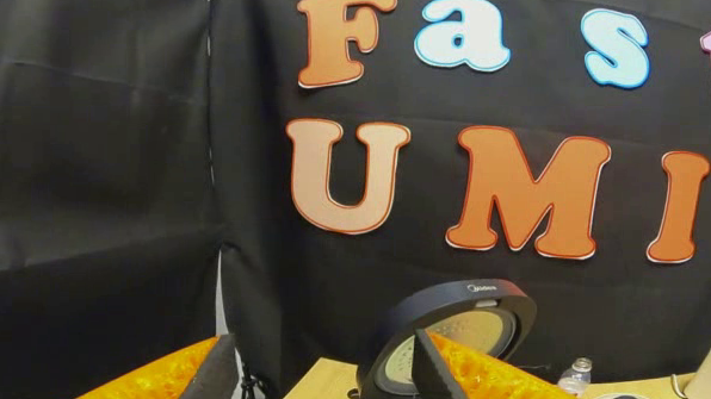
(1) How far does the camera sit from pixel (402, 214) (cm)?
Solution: 89.6
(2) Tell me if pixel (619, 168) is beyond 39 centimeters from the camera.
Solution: Yes
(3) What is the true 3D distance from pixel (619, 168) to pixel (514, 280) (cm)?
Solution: 39.4
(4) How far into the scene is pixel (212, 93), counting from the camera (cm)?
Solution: 98.0
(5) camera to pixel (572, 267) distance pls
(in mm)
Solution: 788
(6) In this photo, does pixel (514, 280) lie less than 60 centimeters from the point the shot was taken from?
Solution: No
